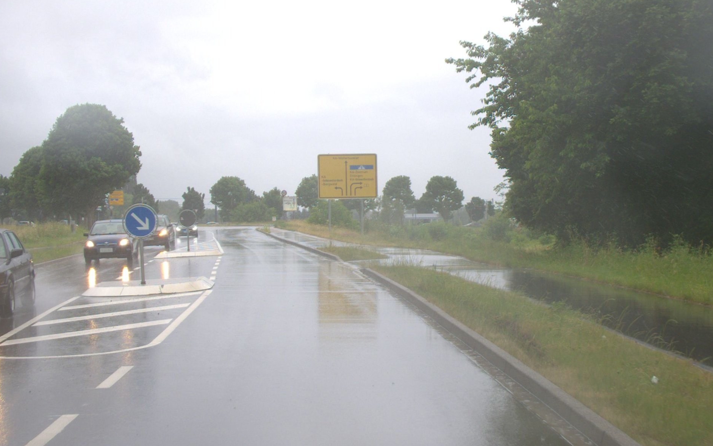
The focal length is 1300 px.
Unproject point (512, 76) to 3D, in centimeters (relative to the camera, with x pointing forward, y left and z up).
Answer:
(3703, -446, 415)

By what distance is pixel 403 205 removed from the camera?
259 ft

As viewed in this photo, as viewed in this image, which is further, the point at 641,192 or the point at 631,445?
the point at 641,192

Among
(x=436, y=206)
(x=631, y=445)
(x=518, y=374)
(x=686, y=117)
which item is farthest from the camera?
(x=436, y=206)

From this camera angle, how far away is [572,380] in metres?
10.8

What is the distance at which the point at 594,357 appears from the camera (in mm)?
11862

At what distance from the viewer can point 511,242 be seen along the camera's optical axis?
1740 inches

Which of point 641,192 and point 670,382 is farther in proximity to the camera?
point 641,192

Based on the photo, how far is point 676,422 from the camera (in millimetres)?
8452

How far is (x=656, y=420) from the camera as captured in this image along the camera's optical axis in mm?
8770

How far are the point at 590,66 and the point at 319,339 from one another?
45284 mm

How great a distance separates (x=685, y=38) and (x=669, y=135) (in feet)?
23.8

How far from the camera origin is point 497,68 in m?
37.1

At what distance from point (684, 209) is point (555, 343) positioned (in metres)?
29.8

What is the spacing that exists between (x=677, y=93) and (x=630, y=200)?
457 inches

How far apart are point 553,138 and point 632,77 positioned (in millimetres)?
2634

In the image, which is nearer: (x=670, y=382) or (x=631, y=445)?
(x=631, y=445)

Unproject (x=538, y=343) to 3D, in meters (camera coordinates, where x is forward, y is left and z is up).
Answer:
(13.79, -1.93, -1.26)

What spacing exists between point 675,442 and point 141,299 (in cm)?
1576

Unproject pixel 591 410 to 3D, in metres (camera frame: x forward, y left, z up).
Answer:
(9.12, -1.65, -1.31)

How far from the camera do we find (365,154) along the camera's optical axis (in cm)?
7886

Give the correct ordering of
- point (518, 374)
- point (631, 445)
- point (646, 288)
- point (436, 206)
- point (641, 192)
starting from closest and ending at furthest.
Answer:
point (631, 445) → point (518, 374) → point (646, 288) → point (641, 192) → point (436, 206)

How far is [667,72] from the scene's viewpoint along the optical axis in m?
31.1
